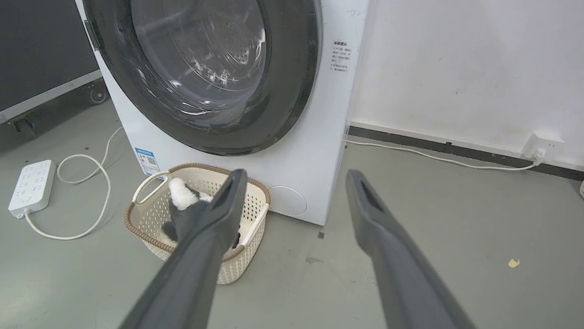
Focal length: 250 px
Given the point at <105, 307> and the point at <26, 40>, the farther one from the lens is the point at <26, 40>.
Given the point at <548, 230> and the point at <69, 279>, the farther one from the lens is the point at <548, 230>.
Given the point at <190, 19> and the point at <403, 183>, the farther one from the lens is the point at <403, 183>.
